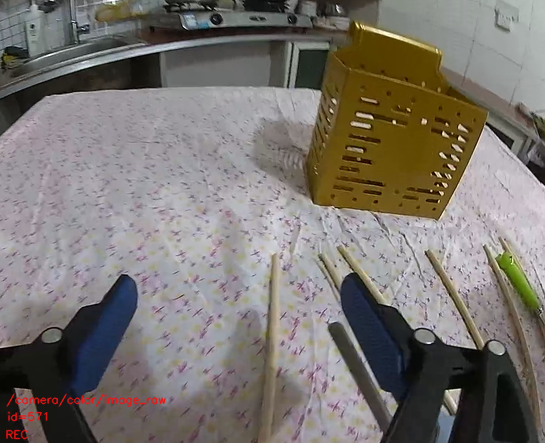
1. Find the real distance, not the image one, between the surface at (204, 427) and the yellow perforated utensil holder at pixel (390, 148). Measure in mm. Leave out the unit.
241
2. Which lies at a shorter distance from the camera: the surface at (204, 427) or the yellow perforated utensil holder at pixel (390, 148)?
surface at (204, 427)
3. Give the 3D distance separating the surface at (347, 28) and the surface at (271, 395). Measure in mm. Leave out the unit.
2056
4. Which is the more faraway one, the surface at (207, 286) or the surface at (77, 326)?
surface at (207, 286)
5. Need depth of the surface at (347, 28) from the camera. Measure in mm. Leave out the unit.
1566
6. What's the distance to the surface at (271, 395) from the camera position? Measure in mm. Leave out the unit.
143
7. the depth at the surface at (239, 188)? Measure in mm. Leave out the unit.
264
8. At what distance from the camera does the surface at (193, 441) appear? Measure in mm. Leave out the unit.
115
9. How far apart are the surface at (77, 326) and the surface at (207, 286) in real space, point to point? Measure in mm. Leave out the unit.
120
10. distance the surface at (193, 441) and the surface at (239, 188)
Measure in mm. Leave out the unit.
211
